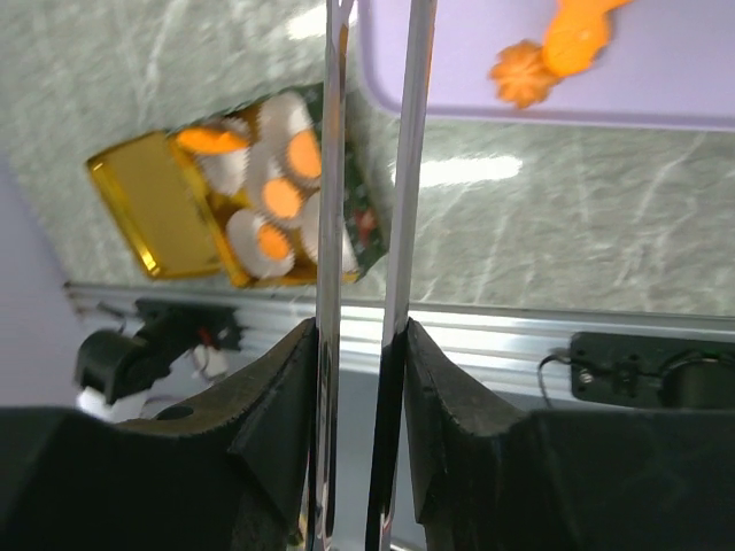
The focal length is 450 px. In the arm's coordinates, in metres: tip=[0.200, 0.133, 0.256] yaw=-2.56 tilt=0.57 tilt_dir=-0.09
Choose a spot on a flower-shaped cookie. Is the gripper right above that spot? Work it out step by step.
Flower-shaped cookie: at (521, 75)
Where the gripper would land: (518, 148)
Offset right in the image ≈ -0.002 m
Offset up in the image ≈ 0.053 m
Image right, in the arm's axes = (cos(yaw), sin(yaw)) = (cos(-2.56), sin(-2.56)) = (-0.836, -0.549)
Image up, in the arm's axes = (-sin(yaw), cos(yaw)) = (0.549, -0.836)
Move = offset right · image right + offset up · image up = -0.002 · (-0.836, -0.549) + 0.053 · (0.549, -0.836) = (0.031, -0.043) m
New position = tip + move = (0.200, 0.133) + (0.031, -0.043) = (0.231, 0.090) m
Length of the move = √(0.031² + (-0.043)²) = 0.053 m
Lined up (within 0.02 m)? 0.053 ≥ 0.02, so no
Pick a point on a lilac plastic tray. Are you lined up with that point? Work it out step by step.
Lilac plastic tray: at (664, 74)
Where the gripper would land: (518, 148)
Offset right in the image ≈ 0.082 m
Offset up in the image ≈ 0.057 m
Image right, in the arm's axes = (cos(yaw), sin(yaw)) = (cos(-2.56), sin(-2.56)) = (-0.836, -0.549)
Image up, in the arm's axes = (-sin(yaw), cos(yaw)) = (0.549, -0.836)
Move = offset right · image right + offset up · image up = 0.082 · (-0.836, -0.549) + 0.057 · (0.549, -0.836) = (-0.037, -0.093) m
New position = tip + move = (0.200, 0.133) + (-0.037, -0.093) = (0.163, 0.040) m
Length of the move = √((-0.037)² + (-0.093)²) = 0.100 m
Lined up (within 0.02 m)? 0.100 ≥ 0.02, so no
